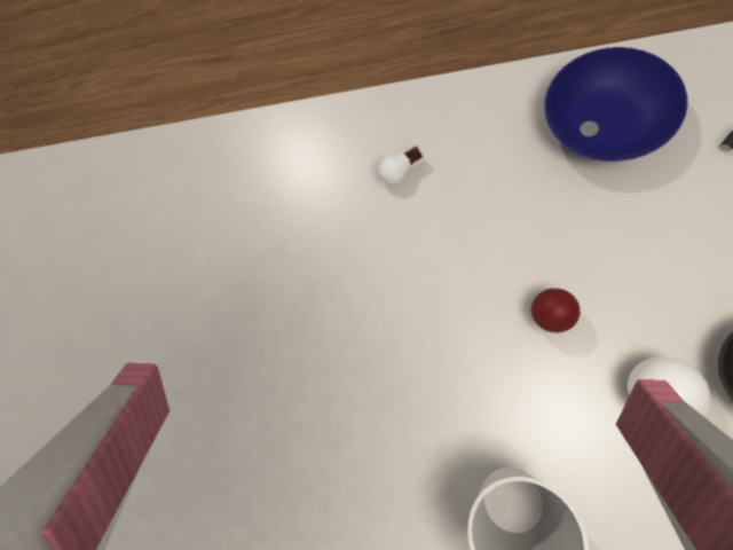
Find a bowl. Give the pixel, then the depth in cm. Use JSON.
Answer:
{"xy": [616, 103], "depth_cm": 44.0}

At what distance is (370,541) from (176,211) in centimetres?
45.1

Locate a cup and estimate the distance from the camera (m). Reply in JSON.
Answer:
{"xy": [523, 516], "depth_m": 0.375}

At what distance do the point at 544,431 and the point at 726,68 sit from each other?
1.367ft

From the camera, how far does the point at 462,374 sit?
41.8 centimetres

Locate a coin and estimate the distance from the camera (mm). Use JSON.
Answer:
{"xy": [589, 128], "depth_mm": 439}

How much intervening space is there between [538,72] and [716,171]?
0.679ft

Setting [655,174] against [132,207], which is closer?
[655,174]

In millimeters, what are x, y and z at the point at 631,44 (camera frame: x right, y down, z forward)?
(293, -255, 455)

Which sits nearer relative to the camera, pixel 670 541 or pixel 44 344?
pixel 670 541

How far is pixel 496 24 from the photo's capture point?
4.294ft

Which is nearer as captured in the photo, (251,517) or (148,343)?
(251,517)

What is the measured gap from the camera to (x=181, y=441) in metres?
0.471

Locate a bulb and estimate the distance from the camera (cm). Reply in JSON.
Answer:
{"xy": [397, 165], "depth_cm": 45.4}

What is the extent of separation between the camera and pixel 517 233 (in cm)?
43.7

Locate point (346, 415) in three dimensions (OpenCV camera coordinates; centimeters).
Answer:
(-2.1, 14.8, 43.5)

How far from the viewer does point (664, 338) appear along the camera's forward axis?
384mm

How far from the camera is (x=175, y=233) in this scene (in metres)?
0.538

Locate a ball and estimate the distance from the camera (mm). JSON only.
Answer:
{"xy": [556, 311], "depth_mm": 372}

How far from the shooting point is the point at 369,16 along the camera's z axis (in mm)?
1430

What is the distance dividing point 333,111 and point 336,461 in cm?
41.2

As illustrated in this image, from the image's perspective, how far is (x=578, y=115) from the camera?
1.466ft
